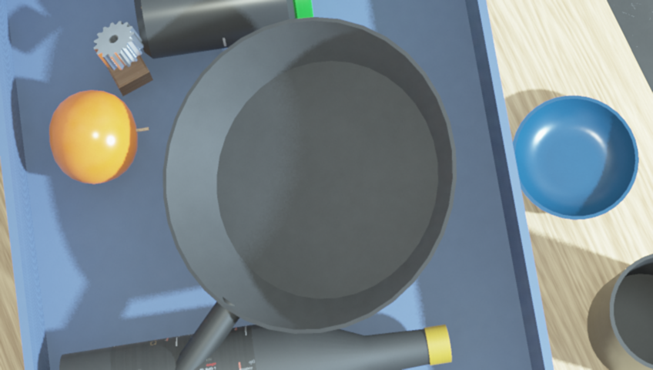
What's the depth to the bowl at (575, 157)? roughly 1.27 m
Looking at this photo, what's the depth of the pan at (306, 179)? roughly 1.19 m
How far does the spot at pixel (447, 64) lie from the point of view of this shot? roughly 1.28 m
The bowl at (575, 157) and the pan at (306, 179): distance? roughly 0.24 m
